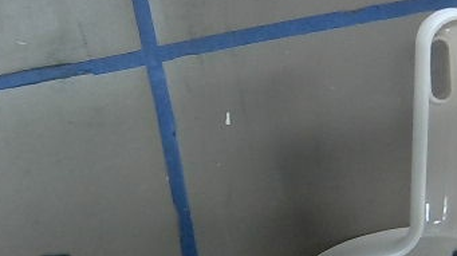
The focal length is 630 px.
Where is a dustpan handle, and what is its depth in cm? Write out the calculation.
Pixel: (450, 38)
Endpoints: (443, 234), (451, 9)
Size in pixels = sqrt((451 - 443)^2 + (234 - 9)^2) = 225 px
Physical size: about 14.5 cm
Distance = focal length * physical size / size in pixels = 630 * 14.5 / 225 = 40.6 cm
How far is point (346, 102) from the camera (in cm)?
39.6
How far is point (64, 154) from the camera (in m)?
0.39
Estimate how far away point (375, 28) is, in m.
0.39
